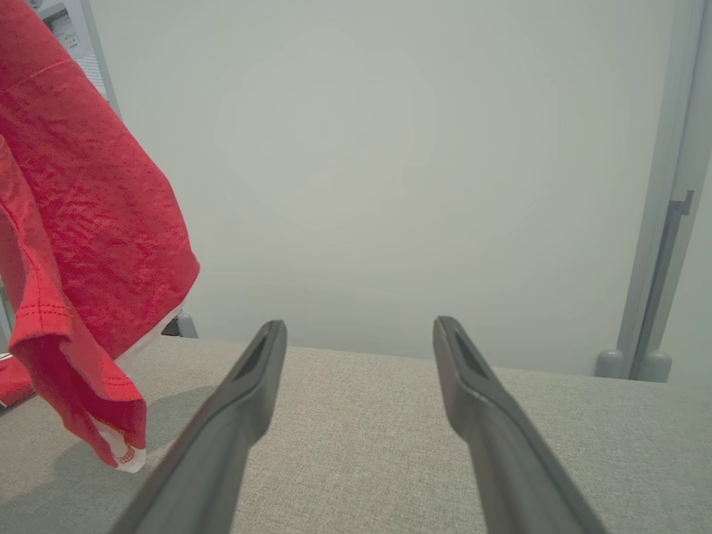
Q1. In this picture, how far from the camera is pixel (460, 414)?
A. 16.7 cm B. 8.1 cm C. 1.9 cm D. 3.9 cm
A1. B

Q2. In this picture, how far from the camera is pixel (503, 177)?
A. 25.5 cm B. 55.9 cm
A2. B

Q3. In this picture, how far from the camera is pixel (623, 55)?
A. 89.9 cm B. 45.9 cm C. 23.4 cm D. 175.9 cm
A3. B

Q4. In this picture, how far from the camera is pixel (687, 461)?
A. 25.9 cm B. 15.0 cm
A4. A

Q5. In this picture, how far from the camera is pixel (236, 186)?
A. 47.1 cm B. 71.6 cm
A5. B

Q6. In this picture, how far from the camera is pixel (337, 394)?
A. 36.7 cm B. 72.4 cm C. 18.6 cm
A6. A

